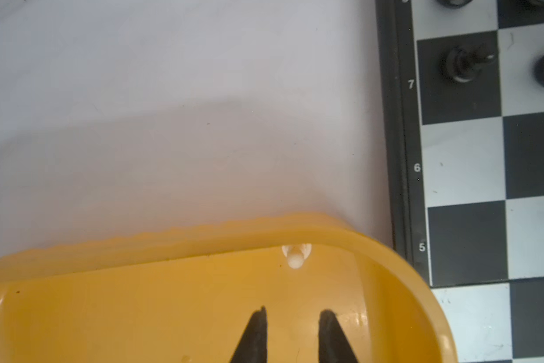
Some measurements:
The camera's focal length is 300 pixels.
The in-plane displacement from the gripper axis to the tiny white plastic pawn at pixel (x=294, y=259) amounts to 2 millimeters to the right and 27 millimeters down.
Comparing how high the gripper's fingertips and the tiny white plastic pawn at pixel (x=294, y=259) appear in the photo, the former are lower.
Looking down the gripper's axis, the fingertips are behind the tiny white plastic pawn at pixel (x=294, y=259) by 58 millimeters.
